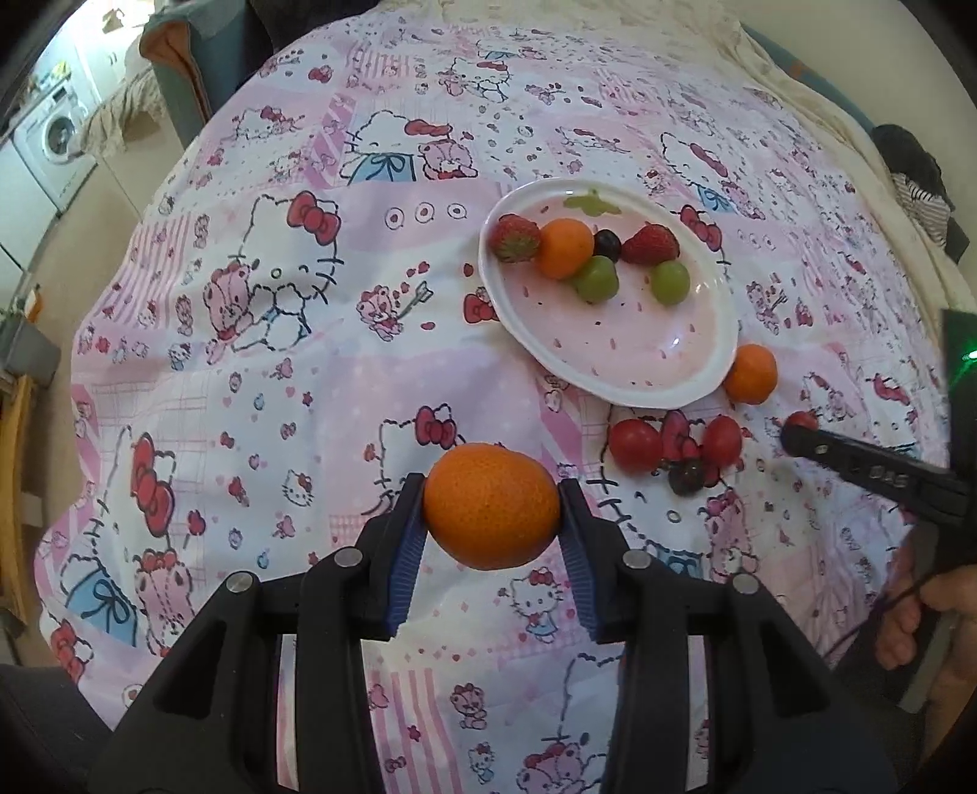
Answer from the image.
Query: In a photo editor, should I drag the small orange mandarin located at (490, 500) left or right to bring it horizontally closer to the strawberry located at (653, 246)?
A) left
B) right
Result: B) right
Query: To grab the small orange mandarin located at (490, 500) from the side while staying clear of the strawberry located at (653, 246), approach from its right or left side, camera's view?
A) left
B) right
Result: A) left
Query: First claim: the dark grape located at (605, 240) is not nearer the camera than the small orange mandarin located at (490, 500). Second claim: the small orange mandarin located at (490, 500) is not nearer the camera than the dark grape located at (605, 240). Which is mistaken, the first claim or the second claim?
A) the second claim
B) the first claim
Result: A) the second claim
Query: If you slide a sheet of paper up over the printed photo from its bottom edge, which of the dark grape located at (605, 240) or the small orange mandarin located at (490, 500) gets hidden first?
A) the dark grape
B) the small orange mandarin
Result: B) the small orange mandarin
